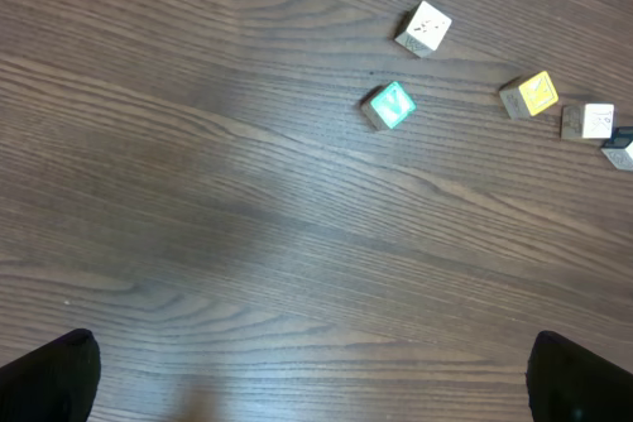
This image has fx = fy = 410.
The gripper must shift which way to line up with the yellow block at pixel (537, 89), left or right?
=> right
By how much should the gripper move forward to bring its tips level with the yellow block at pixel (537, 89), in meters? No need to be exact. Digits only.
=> 0.30
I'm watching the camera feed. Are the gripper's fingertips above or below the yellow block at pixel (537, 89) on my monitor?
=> below
